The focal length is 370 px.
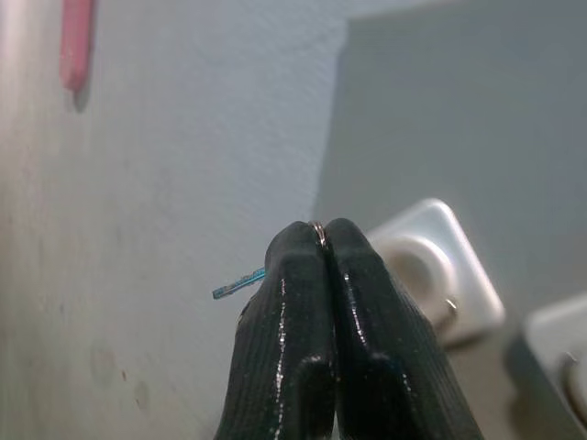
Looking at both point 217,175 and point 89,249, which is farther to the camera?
point 89,249

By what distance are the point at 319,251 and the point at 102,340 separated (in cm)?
36.8

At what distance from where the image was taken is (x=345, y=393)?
64mm

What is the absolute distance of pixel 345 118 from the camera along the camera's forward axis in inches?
5.76

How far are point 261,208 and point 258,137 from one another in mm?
35

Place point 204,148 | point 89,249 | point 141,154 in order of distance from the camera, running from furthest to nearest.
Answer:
point 89,249 → point 141,154 → point 204,148

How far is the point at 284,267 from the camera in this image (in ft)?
0.231

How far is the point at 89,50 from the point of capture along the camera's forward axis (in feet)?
1.248

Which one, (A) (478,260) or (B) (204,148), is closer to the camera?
(A) (478,260)

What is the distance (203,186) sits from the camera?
222 mm

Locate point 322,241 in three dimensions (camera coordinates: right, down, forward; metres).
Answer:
(0.007, 0.006, 0.086)

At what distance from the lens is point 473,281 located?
10.5 cm

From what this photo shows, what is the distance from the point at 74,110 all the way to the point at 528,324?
46.2 centimetres

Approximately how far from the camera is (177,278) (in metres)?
0.249

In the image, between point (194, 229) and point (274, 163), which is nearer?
point (274, 163)

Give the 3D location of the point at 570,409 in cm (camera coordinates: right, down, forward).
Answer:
(6.6, 4.6, 9.0)

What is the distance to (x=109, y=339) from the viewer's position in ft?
1.159

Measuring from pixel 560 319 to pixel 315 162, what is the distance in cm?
10.1

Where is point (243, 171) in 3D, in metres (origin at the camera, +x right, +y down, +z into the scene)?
(-0.026, -0.023, 0.194)

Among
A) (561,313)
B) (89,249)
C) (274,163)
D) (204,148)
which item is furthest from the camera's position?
(89,249)

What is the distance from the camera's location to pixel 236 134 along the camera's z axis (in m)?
0.197

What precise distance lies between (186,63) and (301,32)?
10.4 cm

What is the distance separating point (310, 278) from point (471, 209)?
2.62 inches
